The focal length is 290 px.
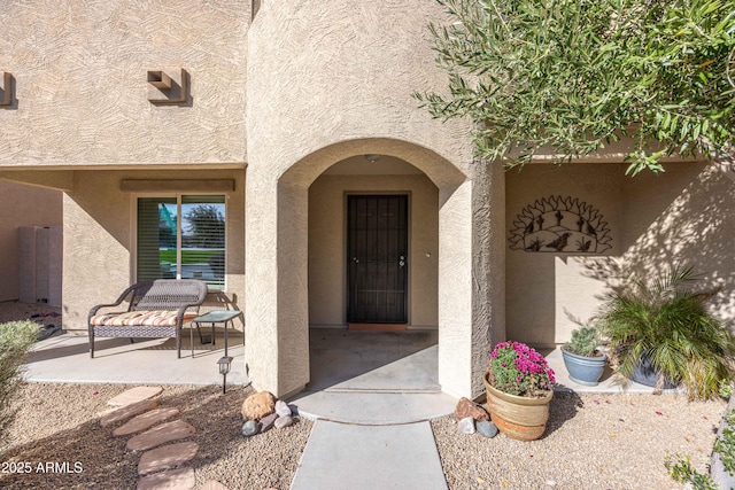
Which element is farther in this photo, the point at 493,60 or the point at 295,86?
the point at 295,86

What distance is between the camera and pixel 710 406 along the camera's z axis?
368cm

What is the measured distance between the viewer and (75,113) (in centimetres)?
429

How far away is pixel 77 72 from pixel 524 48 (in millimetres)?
5967

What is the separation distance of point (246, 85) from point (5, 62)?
378cm

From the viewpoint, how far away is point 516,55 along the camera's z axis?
249 centimetres

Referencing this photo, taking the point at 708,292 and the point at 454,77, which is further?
the point at 708,292

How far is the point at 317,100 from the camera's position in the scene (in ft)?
11.5

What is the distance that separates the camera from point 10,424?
8.78 feet

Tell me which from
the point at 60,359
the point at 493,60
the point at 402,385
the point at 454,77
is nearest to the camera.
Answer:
the point at 493,60

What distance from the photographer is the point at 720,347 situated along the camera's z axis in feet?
12.6

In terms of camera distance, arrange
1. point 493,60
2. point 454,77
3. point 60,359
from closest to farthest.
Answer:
point 493,60
point 454,77
point 60,359

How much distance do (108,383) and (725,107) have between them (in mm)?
7151

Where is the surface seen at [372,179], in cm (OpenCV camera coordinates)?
(11, -141, 634)

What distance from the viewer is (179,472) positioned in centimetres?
268

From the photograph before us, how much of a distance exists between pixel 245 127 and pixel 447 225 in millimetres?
3104

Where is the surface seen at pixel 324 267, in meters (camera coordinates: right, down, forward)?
(-0.95, 0.51, 6.48)

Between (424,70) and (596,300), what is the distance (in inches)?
195

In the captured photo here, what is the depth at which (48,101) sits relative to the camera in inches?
171

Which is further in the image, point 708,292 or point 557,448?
point 708,292

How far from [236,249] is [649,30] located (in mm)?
6189

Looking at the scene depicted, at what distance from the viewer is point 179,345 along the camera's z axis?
4.84m

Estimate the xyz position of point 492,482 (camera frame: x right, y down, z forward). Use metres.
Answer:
(1.11, 2.12, 2.62)
